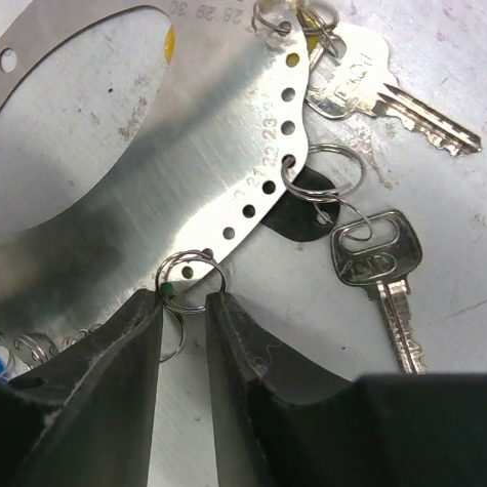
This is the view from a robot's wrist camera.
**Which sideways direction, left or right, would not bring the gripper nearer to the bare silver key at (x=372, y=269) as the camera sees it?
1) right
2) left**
2

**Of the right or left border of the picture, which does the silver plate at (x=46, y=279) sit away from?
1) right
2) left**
1

